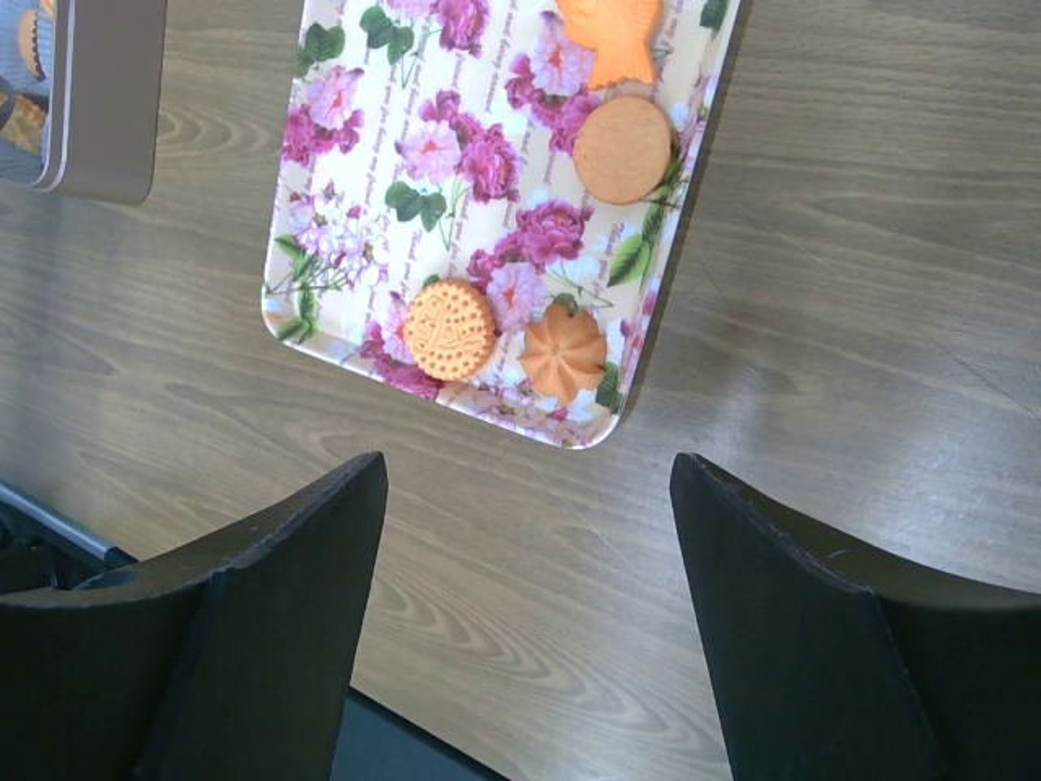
1. How wide is the orange dotted cookie at (x=623, y=145), so I know how far to open the claw?
A. 80 millimeters
B. 42 millimeters
B
2. Which would the camera see as farther away: the flowered tray or the orange dotted cookie at (x=623, y=145)?
A. the flowered tray
B. the orange dotted cookie
A
